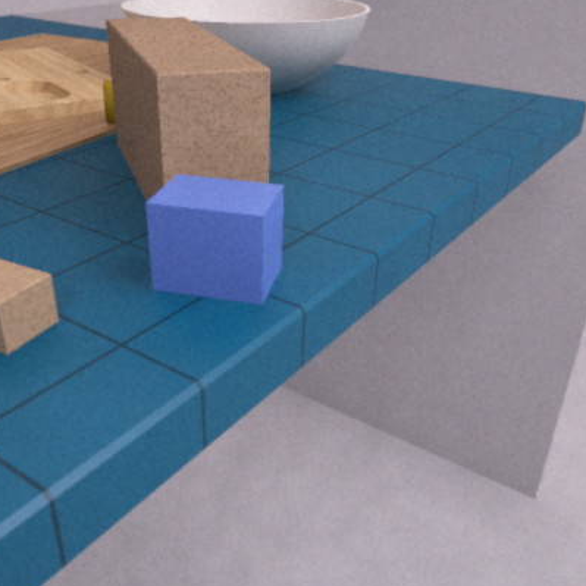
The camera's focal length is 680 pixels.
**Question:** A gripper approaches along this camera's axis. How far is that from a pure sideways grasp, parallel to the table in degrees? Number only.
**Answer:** 29

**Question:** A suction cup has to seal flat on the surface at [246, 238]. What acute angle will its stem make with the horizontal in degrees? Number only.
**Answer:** 0

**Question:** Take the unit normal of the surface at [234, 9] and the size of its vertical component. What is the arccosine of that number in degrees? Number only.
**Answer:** 65

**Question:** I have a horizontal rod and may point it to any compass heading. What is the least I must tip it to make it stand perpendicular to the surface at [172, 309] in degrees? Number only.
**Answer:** 90

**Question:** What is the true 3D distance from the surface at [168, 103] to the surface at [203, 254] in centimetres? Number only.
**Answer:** 6.2

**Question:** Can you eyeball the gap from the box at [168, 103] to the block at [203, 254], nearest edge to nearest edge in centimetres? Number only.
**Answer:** 1.0

